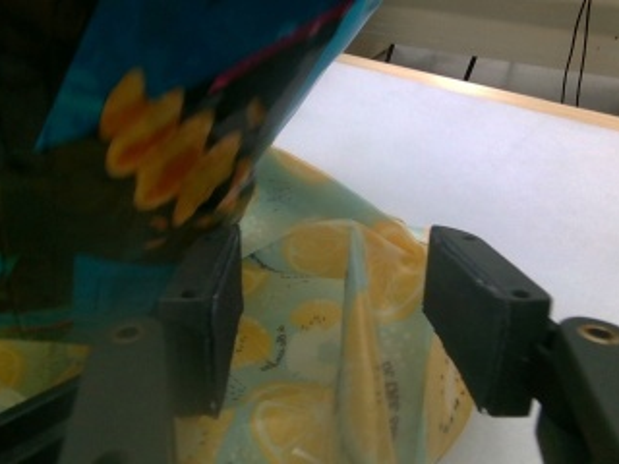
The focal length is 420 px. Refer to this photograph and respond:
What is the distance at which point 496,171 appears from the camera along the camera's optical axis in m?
0.319

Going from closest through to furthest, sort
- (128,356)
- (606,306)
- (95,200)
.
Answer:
(128,356), (95,200), (606,306)

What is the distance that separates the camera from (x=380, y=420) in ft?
0.349

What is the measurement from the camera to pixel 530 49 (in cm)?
127.9

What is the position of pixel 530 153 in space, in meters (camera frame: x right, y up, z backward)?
(0.171, 0.060, -0.328)

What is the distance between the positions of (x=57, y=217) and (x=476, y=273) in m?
0.089

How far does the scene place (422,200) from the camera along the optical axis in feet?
1.003

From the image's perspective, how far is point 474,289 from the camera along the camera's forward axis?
0.265ft

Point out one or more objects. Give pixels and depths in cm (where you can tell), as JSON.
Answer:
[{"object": "cloth bag", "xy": [354, 298], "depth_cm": 12.1}, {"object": "chip bag", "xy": [167, 153]}]

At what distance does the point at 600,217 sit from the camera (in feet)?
0.890

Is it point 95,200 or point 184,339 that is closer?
point 184,339

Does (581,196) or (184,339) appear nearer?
(184,339)

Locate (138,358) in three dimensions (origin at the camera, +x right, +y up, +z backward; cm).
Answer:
(-2.4, -1.8, -5.8)

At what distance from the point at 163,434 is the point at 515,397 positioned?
6.2 centimetres

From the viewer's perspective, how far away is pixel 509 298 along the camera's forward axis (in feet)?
0.233

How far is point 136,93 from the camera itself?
75 mm

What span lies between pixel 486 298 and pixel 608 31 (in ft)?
4.681
